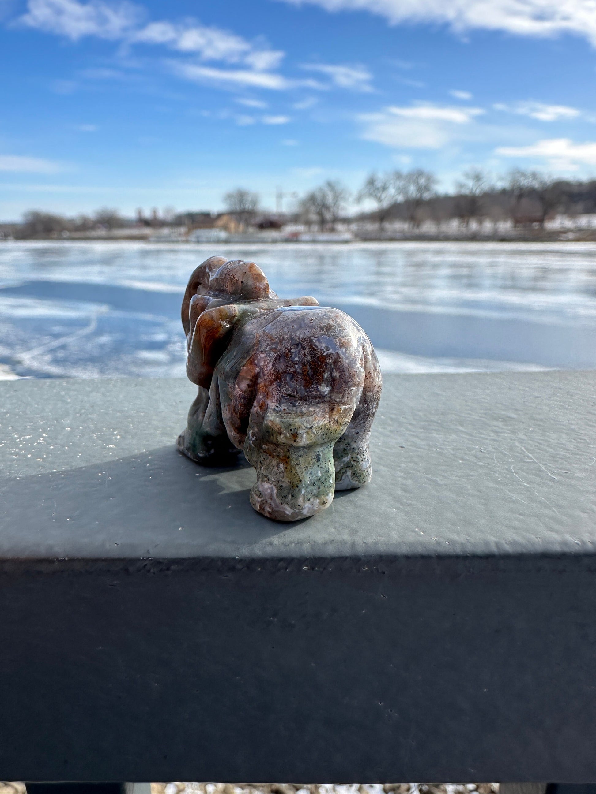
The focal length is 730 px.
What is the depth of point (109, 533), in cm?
11.3
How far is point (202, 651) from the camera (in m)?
0.111
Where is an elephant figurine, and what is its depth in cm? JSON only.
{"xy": [277, 387], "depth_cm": 10.8}
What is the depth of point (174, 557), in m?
0.107
